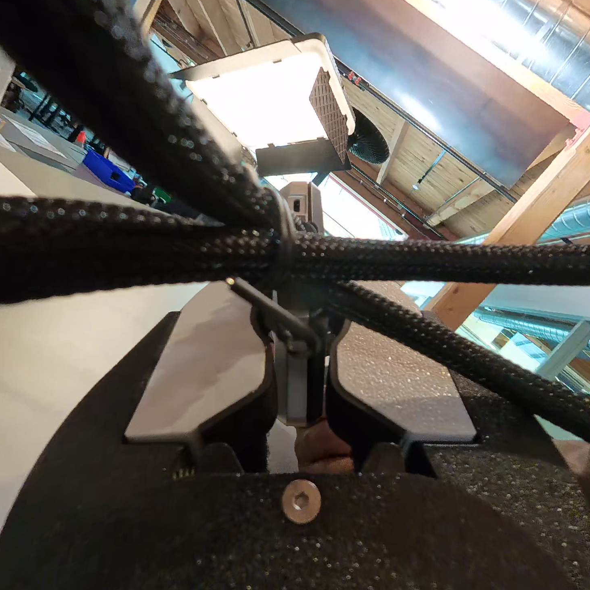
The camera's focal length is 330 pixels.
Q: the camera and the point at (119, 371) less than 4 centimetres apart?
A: No
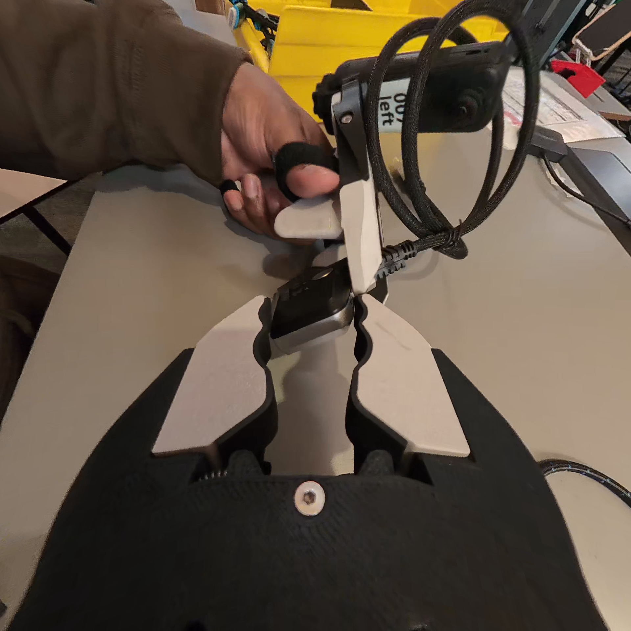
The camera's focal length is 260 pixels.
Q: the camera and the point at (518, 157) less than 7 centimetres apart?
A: No
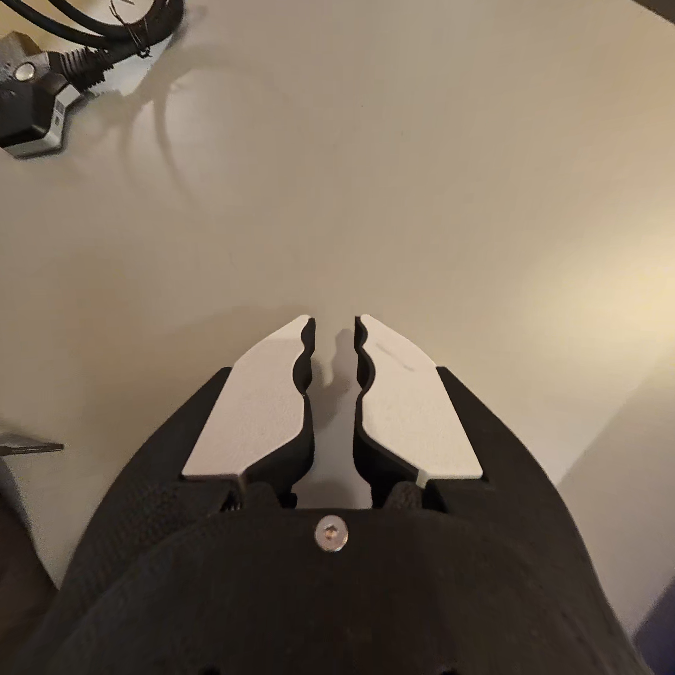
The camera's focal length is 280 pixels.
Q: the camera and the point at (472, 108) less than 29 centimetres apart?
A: Yes
